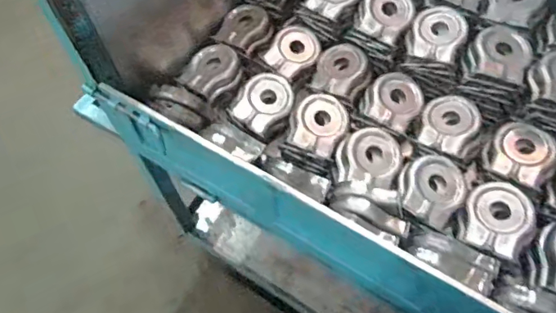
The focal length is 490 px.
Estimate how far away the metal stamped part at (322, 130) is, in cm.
88.7
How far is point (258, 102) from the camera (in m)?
0.907
